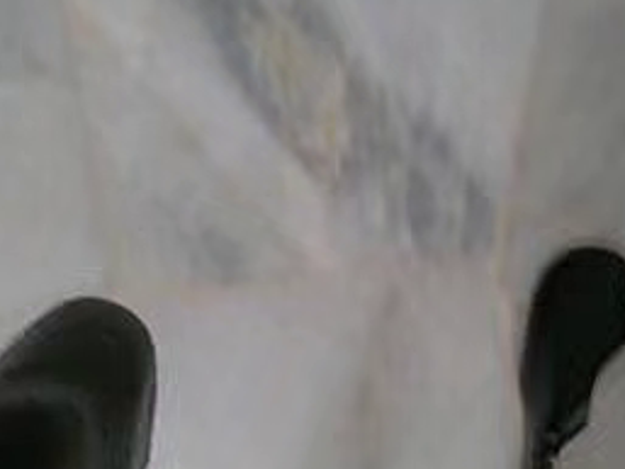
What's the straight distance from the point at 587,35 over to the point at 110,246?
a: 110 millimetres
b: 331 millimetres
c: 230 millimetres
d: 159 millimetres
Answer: b
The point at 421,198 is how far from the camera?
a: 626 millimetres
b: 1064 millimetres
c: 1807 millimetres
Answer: a
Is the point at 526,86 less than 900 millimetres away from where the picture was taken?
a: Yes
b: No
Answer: a
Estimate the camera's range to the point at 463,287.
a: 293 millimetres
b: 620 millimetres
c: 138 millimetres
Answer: b
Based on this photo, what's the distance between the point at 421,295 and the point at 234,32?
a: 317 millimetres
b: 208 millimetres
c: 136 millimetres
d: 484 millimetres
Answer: b
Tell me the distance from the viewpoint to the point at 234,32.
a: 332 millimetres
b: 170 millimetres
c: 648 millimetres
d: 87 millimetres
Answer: c
